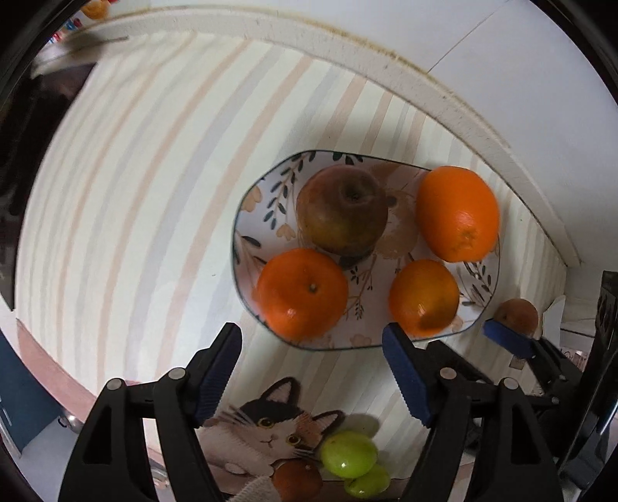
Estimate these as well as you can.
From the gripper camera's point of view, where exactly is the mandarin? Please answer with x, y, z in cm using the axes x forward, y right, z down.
(14.2, -0.5, 1.8)
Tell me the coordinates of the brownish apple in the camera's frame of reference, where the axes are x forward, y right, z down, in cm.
(13.7, 1.9, -3.2)
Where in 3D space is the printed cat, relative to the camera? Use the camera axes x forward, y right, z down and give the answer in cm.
(19.9, -4.0, 16.8)
